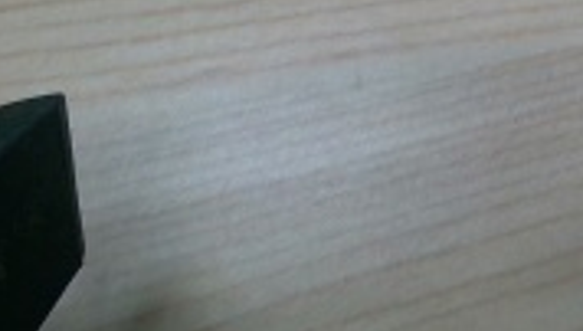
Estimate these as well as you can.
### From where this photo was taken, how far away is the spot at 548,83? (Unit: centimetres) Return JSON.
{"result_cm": 11.4}

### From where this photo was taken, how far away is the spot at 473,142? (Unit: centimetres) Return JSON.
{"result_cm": 11.2}

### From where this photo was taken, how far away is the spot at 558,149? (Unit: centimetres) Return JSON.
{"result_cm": 11.0}

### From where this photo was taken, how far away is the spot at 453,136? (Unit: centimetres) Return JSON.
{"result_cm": 11.3}

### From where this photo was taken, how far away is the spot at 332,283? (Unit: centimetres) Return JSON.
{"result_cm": 10.7}

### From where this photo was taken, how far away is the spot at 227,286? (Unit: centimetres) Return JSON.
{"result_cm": 11.0}

